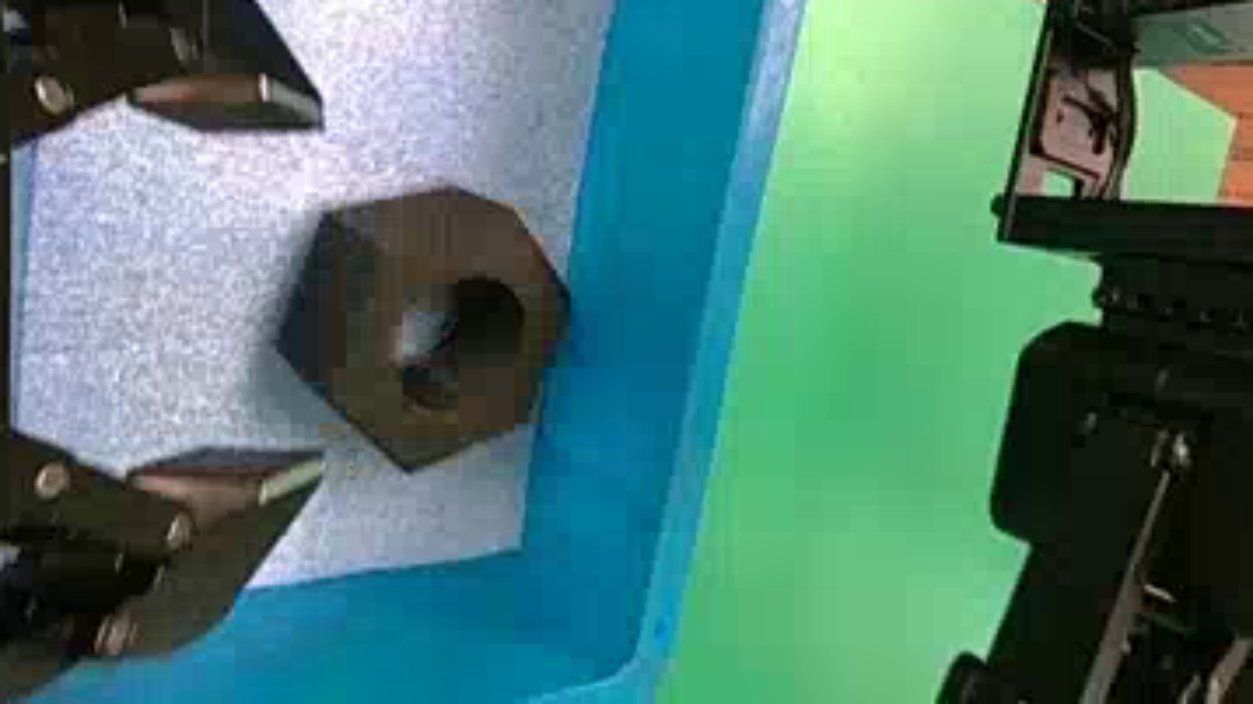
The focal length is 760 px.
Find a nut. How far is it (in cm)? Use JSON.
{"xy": [484, 250], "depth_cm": 28.2}
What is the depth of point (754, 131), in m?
0.263
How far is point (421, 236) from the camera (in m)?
0.267
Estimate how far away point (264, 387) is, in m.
0.276
